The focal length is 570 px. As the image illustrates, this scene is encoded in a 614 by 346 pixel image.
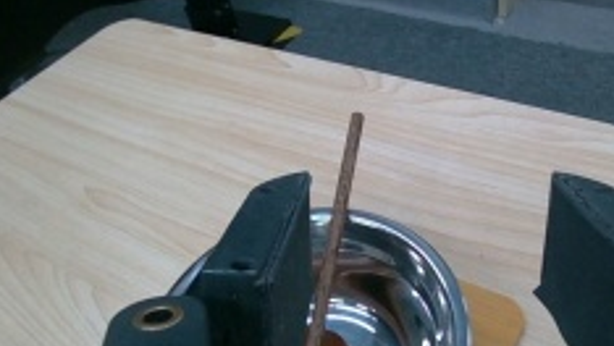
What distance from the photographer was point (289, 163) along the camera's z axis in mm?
382

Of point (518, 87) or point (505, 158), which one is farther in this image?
point (518, 87)

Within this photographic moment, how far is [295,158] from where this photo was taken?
0.383m

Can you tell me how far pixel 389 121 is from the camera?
389 mm

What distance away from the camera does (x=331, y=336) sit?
0.842ft

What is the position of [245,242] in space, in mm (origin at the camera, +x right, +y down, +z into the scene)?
(-8, 10, 80)

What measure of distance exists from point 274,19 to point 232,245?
166.7 cm

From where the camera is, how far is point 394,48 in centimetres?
148.8

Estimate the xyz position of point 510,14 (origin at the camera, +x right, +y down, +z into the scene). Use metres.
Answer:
(0.550, -0.430, 1.486)

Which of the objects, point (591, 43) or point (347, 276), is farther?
point (591, 43)

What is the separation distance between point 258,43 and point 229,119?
47.91 inches

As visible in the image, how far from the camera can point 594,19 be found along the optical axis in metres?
1.396

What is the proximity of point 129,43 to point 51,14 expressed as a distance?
1.042 metres

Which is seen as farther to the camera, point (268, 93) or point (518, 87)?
point (518, 87)

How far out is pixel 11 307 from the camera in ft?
1.134

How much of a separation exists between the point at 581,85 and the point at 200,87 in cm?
105.5

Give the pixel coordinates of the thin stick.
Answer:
(331, 247)

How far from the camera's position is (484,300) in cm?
27.4
